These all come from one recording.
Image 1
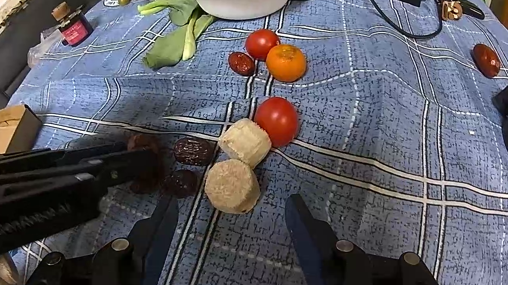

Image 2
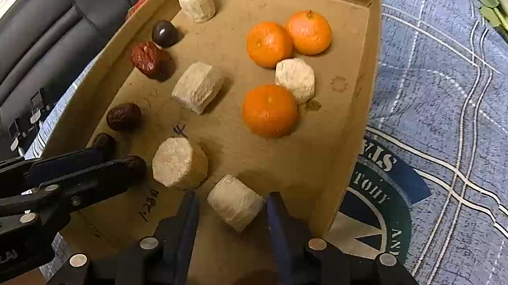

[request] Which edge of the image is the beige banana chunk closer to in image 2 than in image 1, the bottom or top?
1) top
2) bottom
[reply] 2
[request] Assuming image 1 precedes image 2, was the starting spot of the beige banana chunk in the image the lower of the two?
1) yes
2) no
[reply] 2
